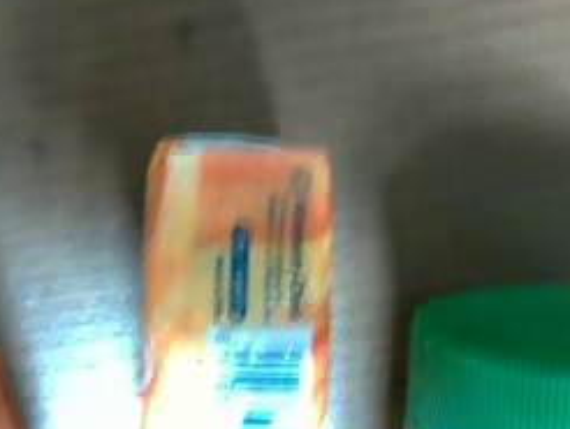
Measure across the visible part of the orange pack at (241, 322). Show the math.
Real size ≈ 2.8 cm
Edge pixels: (147, 321), (330, 324)
Size in pixels = √((330 - 147)² + (324 - 321)²) = 183 px
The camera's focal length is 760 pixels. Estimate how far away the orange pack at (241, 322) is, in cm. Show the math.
Distance = focal length · real size / size in pixels = 760 · 2.8 / 183 = 11.6 cm
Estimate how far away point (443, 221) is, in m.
0.171
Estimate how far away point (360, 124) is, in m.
0.164
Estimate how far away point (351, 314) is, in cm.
17.0
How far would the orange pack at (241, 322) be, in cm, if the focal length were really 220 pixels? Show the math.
Distance = focal length · real size / size in pixels = 220 · 2.8 / 183 = 3.4 cm
